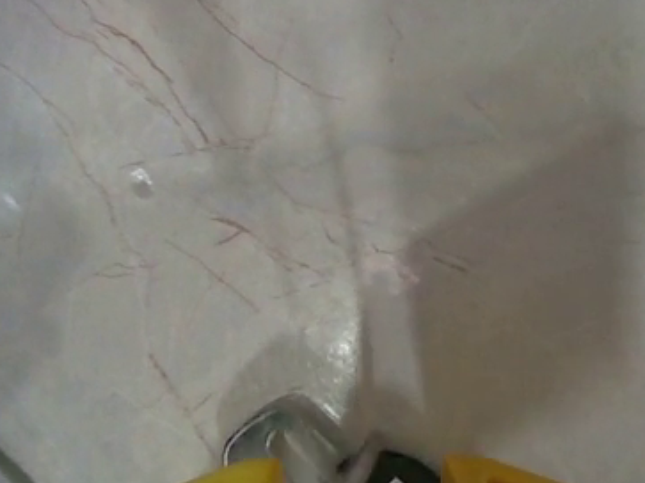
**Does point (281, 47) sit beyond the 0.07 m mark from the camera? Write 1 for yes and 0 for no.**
1

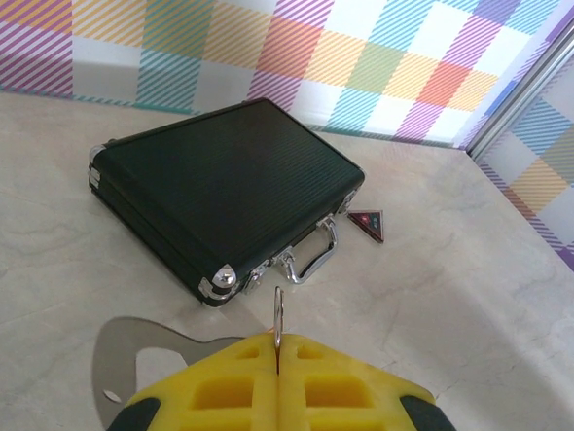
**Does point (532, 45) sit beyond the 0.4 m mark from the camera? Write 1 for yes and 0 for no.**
1

